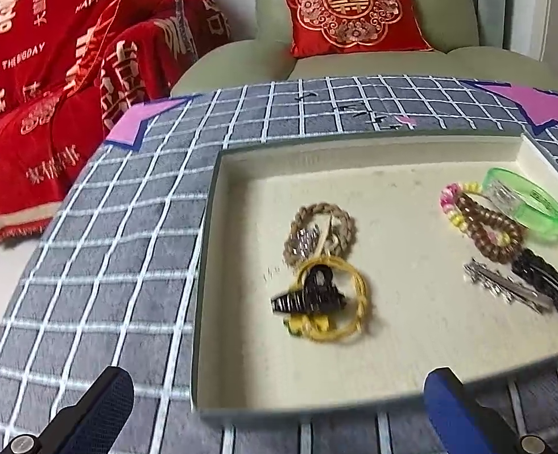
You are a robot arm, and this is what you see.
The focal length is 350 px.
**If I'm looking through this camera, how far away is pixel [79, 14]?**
About 1134 millimeters.

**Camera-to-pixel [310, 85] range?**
About 460 millimeters.

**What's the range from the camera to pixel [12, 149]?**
About 912 millimeters.

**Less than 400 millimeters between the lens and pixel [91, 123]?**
No.

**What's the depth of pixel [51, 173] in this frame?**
About 968 millimeters.

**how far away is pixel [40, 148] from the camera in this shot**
About 916 millimeters.

